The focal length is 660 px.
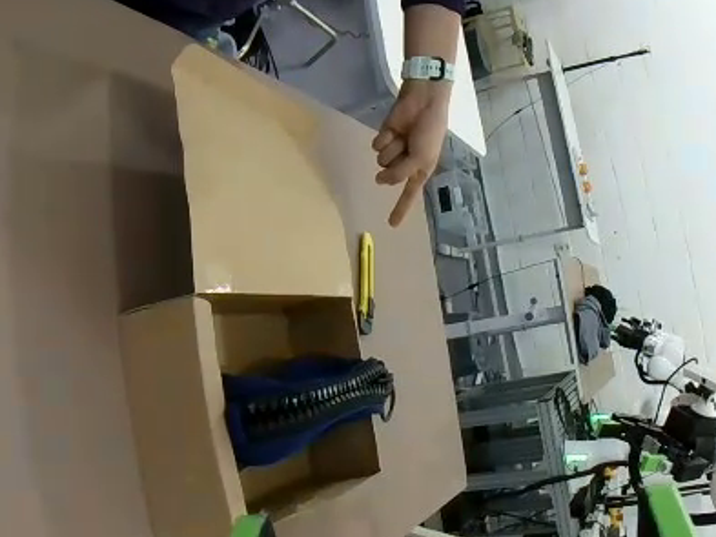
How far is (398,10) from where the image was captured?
1.247 metres

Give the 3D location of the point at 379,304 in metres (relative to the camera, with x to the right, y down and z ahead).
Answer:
(0.030, 0.050, 0.916)

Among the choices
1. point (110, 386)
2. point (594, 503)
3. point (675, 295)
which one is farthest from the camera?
point (675, 295)

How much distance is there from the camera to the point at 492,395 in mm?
2954

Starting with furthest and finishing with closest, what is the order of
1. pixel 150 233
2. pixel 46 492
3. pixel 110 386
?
pixel 150 233 → pixel 110 386 → pixel 46 492

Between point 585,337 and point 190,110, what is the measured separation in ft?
6.760

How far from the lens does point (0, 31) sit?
427mm

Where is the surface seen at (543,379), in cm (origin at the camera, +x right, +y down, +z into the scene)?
(87.4, 52.2, 299.0)

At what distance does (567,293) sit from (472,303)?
4.948 feet

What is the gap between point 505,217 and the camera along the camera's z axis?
4180 mm

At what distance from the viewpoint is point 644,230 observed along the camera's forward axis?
12.767 ft

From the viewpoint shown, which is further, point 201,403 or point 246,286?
point 246,286

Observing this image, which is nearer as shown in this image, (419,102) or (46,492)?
(46,492)

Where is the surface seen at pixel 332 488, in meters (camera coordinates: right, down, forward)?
(-0.027, 0.204, 0.589)

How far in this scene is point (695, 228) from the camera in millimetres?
3733

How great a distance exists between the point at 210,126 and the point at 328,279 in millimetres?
194

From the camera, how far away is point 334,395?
0.546 meters

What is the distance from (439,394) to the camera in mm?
1049

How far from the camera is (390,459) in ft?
2.805

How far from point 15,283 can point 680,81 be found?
427.2 cm

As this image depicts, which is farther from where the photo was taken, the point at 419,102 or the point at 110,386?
the point at 419,102

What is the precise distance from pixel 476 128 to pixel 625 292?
9.153 feet

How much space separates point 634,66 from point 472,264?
1733 mm
